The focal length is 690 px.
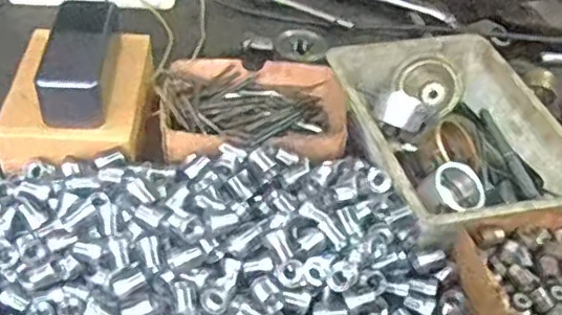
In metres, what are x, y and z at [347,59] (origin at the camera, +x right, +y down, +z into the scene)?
(0.066, -0.098, 0.693)

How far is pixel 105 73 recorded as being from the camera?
63.1 centimetres

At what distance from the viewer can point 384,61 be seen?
2.304 feet

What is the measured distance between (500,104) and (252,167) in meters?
0.270

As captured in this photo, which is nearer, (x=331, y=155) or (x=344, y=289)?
(x=344, y=289)

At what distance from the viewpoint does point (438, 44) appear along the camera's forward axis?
0.699m

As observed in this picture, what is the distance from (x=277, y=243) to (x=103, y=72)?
9.55 inches

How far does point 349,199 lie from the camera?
57.4 centimetres

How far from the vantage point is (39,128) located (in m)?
0.593

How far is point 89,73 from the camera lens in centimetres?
60.3

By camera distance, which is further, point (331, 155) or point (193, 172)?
point (331, 155)

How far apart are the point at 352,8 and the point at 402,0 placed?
0.211ft

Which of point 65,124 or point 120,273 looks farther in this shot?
point 65,124

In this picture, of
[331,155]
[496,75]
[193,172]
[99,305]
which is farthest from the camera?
[496,75]

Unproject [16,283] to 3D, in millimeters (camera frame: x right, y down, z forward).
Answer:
(-200, 95, 516)

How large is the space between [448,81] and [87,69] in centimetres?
35.9

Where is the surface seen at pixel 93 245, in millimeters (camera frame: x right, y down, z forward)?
(-141, 66, 516)

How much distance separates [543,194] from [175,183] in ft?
1.063

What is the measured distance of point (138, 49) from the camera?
68.1 cm

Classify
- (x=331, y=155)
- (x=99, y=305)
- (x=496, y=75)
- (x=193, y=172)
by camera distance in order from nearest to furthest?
(x=99, y=305) → (x=193, y=172) → (x=331, y=155) → (x=496, y=75)

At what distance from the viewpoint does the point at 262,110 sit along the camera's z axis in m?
0.684

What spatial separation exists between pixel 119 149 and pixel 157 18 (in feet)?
0.974

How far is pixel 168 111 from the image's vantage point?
63.2 centimetres
